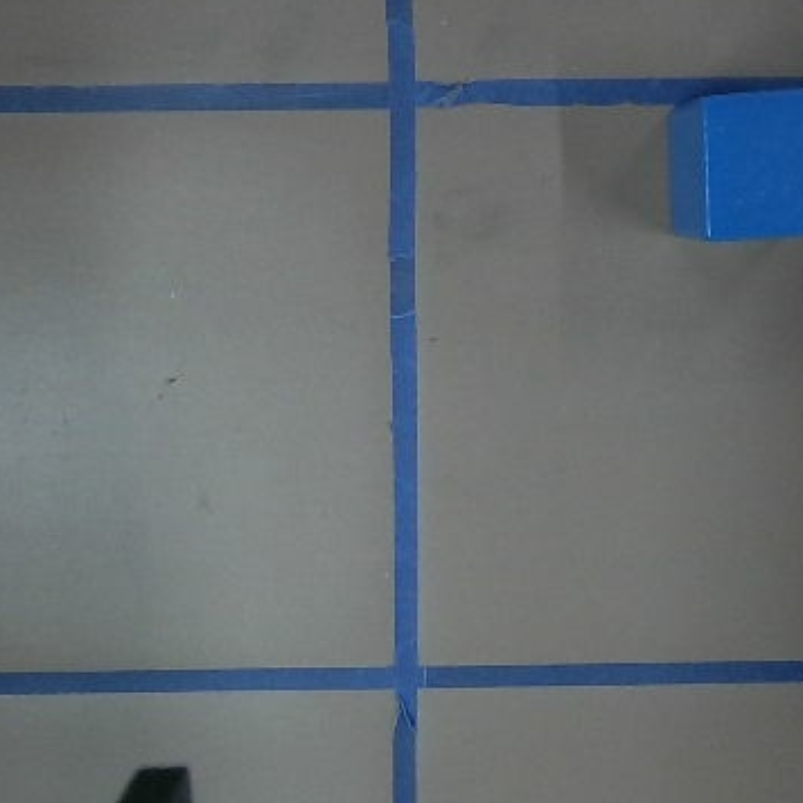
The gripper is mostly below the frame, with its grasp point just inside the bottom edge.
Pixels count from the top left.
gripper translation to the blue block - 102 mm to the right; 125 mm up; 211 mm forward.
